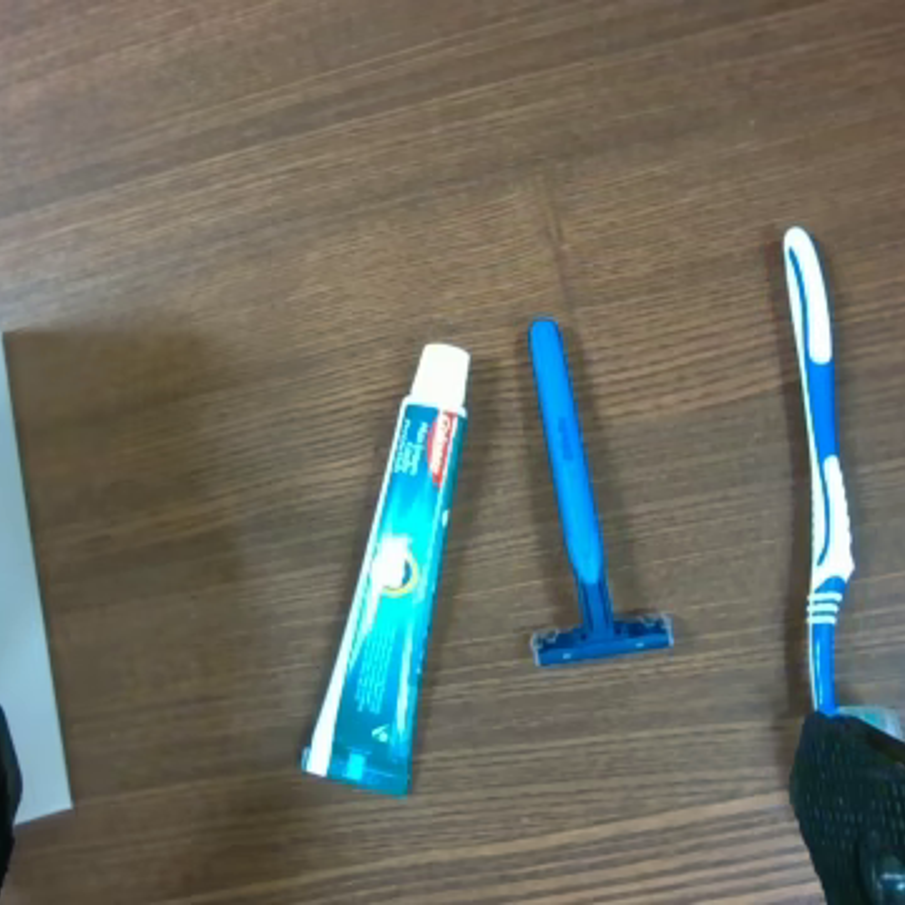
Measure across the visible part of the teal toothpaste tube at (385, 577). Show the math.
Actual size ≈ 14.0 cm
Edges: (354, 782), (420, 355)
Size in pixels = √((420 − 354)² + (782 − 355)²) = 432 px
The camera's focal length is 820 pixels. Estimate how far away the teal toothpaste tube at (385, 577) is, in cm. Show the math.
Distance from the camera = focal length × actual size / size in pixels = 820 × 14.0 / 432 = 26.6 cm
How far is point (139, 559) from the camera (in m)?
0.29
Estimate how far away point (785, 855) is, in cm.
23.7
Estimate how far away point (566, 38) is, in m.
0.32
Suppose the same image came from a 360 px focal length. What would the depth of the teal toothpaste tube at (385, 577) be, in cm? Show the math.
Distance from the camera = focal length × actual size / size in pixels = 360 × 14.0 / 432 = 11.7 cm
